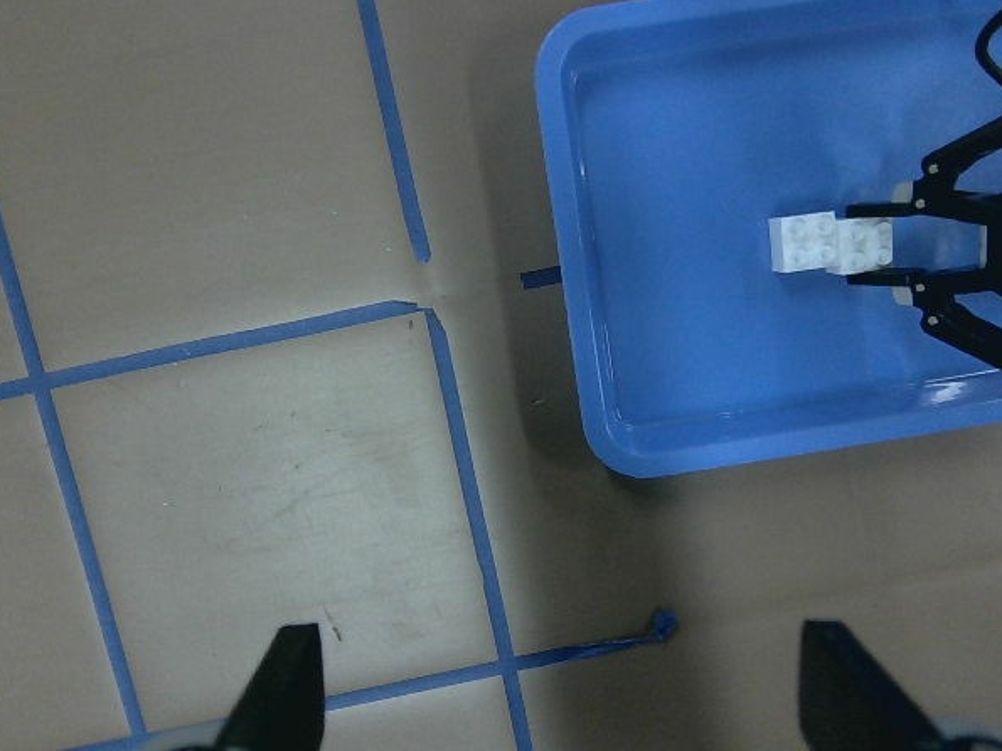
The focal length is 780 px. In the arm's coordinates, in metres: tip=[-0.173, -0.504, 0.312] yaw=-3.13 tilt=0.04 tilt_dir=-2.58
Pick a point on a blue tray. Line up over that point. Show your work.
Blue tray: pixel (711, 111)
Where the gripper would land: (509, 396)
Error right in the picture ≈ 0.122 m
Error up in the picture ≈ 0.169 m
Picture right, in the arm's axes = (cos(yaw), sin(yaw)) = (cos(-3.13), sin(-3.13)) = (-1.000, -0.012)
Picture up, in the arm's axes = (-sin(yaw), cos(yaw)) = (0.012, -1.000)
Move = error right × picture right + error up × picture up = 0.122 × (-1.000, -0.012) + 0.169 × (0.012, -1.000) = (-0.120, -0.170) m
New position = tip + move = (-0.173, -0.504) + (-0.120, -0.170) = (-0.293, -0.674) m
Distance to move = √((-0.120)² + (-0.170)²) = 0.208 m
Lined up before moving (within 0.02 m)? 0.208 ≥ 0.02, so no
